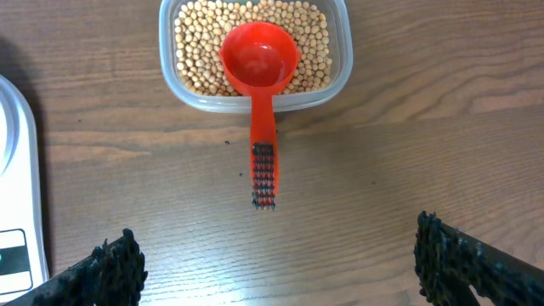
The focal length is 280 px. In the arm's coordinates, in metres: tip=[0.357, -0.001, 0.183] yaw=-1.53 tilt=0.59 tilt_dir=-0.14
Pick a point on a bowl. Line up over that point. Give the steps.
Bowl: pixel (301, 100)
Spot straight below the gripper: (247, 213)
Error right in the image ≈ 0.039 m
Error up in the image ≈ 0.096 m
Image right, in the arm's axes = (cos(yaw), sin(yaw)) = (cos(-1.53), sin(-1.53)) = (0.041, -0.999)
Image up, in the arm's axes = (-sin(yaw), cos(yaw)) = (0.999, 0.041)
Move = error right * image right + error up * image up = 0.039 * (0.041, -0.999) + 0.096 * (0.999, 0.041) = (0.098, -0.035) m
New position = tip + move = (0.357, -0.001) + (0.098, -0.035) = (0.455, -0.036) m
Length of the move = sqrt(0.098^2 + (-0.035)^2) = 0.104 m
Already lined up (within 0.02 m)? 0.104 >= 0.02, so no
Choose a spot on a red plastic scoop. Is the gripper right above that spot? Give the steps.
Red plastic scoop: pixel (259, 54)
Spot straight below the gripper: (247, 213)
Error right in the image ≈ 0.005 m
Error up in the image ≈ 0.140 m
Image right, in the arm's axes = (cos(yaw), sin(yaw)) = (cos(-1.53), sin(-1.53)) = (0.041, -0.999)
Image up, in the arm's axes = (-sin(yaw), cos(yaw)) = (0.999, 0.041)
Move = error right * image right + error up * image up = 0.005 * (0.041, -0.999) + 0.140 * (0.999, 0.041) = (0.140, 0.001) m
New position = tip + move = (0.357, -0.001) + (0.140, 0.001) = (0.497, 0.000) m
Length of the move = sqrt(0.140^2 + 0.001^2) = 0.140 m
Lined up (within 0.02 m)? 0.140 >= 0.02, so no
